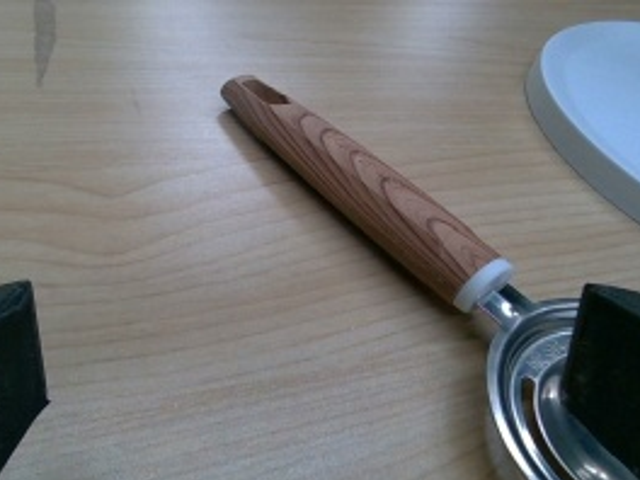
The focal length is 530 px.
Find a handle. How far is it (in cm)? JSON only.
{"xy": [427, 238], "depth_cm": 14.4}
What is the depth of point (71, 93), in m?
0.198
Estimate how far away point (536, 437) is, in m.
0.122
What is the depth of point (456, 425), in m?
0.129
